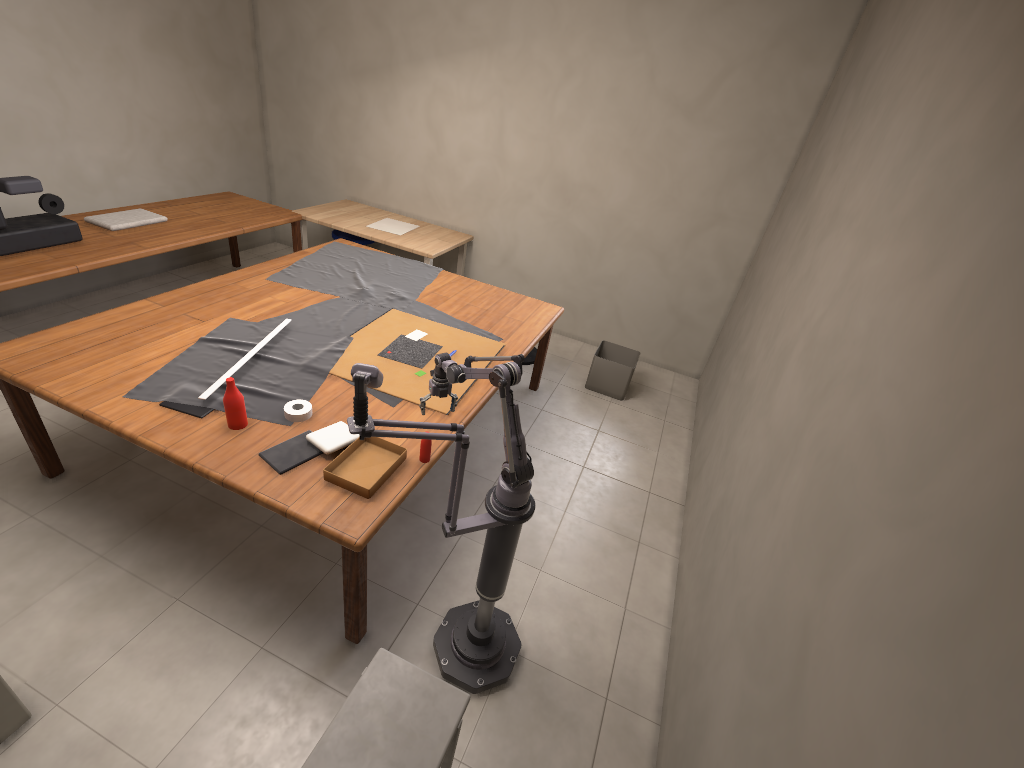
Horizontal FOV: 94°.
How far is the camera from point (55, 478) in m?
2.44

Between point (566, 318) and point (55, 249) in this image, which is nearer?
point (55, 249)

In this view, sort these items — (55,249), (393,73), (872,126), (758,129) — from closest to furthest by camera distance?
(872,126) < (55,249) < (758,129) < (393,73)

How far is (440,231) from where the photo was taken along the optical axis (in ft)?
15.16

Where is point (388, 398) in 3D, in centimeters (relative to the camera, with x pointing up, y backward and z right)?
(-6.8, -225.9, -58.2)

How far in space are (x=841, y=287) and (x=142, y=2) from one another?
16.870 feet

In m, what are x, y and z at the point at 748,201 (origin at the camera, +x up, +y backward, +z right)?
(1.411, -3.706, 1.828)

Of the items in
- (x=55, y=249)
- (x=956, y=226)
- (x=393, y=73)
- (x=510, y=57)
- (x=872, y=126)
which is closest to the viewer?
(x=956, y=226)

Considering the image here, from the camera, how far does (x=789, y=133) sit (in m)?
3.43

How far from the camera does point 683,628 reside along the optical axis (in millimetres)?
2100

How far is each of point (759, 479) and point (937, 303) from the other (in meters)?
0.92

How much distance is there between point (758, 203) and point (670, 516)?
250.2 centimetres

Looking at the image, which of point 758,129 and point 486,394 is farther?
point 758,129

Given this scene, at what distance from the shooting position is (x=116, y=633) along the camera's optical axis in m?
1.89

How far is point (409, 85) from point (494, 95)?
82.4 cm

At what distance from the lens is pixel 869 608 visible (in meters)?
0.92

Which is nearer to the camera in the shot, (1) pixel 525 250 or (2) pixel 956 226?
(2) pixel 956 226

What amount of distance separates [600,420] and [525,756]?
2281mm

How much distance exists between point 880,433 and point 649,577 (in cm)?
170.1

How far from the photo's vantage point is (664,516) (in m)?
2.93

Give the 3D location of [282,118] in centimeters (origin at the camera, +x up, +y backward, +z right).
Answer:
(269.6, -486.9, -233.0)

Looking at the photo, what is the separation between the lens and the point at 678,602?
234.2 centimetres

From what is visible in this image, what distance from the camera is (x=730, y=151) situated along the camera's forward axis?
360.4 cm
